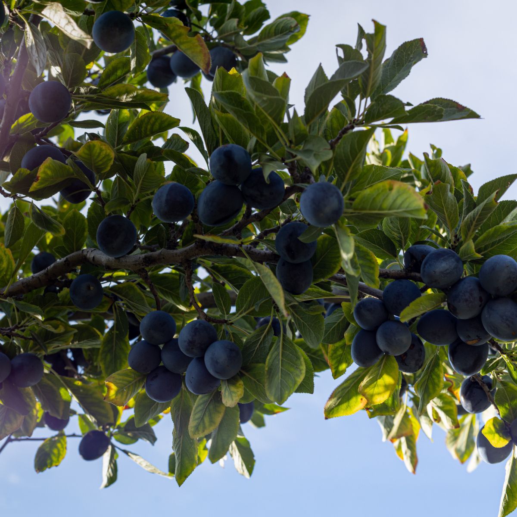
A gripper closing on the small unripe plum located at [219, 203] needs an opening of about 3.1 centimetres.
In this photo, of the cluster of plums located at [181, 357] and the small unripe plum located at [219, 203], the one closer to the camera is the small unripe plum.
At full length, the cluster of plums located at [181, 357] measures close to 8.1 centimetres.
